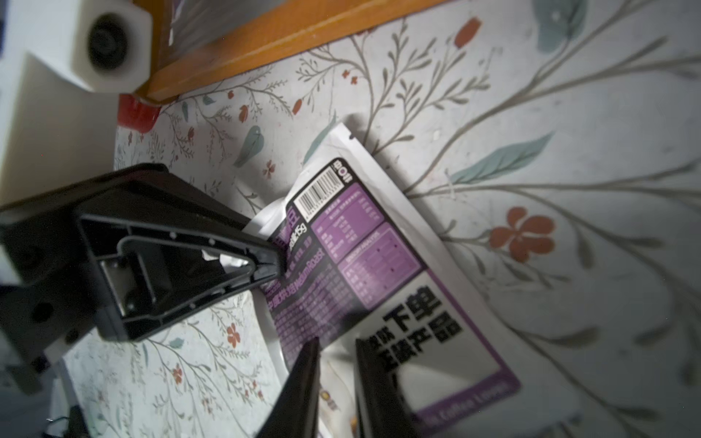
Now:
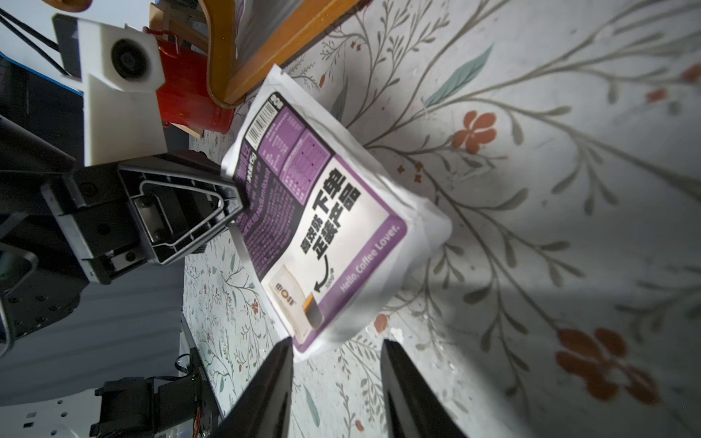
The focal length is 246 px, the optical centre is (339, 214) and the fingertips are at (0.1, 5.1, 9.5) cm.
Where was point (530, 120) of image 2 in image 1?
[605, 243]
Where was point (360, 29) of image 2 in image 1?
[357, 58]
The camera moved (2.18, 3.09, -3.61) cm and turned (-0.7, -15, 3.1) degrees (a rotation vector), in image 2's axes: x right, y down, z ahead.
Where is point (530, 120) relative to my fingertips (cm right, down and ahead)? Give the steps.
Match in image 1: (605, 243)
Lens distortion: small
With the camera's turn undone = (605, 243) rotated by (0.7, 15, -3.1) degrees = (808, 229)
Parallax in x = 808 − 530 = 278 px
Pixels from centre = 808 − 339 = 469 px
Depth = (focal length × move right − pixels from centre × move ahead) / parallax = (246 × 2.18 − 469 × (-3.61)) / 278 = (536.28 − (-1693.09)) / 278 = 2229.37 / 278 = 8.0 cm
Right of the camera ≈ 6.3 cm
Down from the camera ≈ -2.9 cm
Offset = (right, down, depth) − fingertips = (6.3, -2.9, 8.0) − (0.1, 5.1, 9.5) = (6.2, -8.0, -1.5) cm
Between the fingers? no
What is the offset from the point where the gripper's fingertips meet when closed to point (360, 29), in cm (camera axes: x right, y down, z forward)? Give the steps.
Match in image 1: (357, 58)
Lens distortion: small
With the camera's turn undone = (357, 58) rotated by (0.7, 15, -3.1) degrees = (416, 43)
Parallax in x = 416 − 360 = 56 px
Pixels from centre = 416 − 339 = 77 px
Depth = (focal length × move right − pixels from centre × move ahead) / parallax = (246 × 2.18 − 77 × (-3.61)) / 56 = (536.28 − (-277.97)) / 56 = 814.25 / 56 = 14.5 cm
Right of the camera ≈ 1.2 cm
Down from the camera ≈ -10.2 cm
Offset = (right, down, depth) − fingertips = (1.2, -10.2, 14.5) − (0.1, 5.1, 9.5) = (1.1, -15.3, 5.0) cm
Between the fingers? no
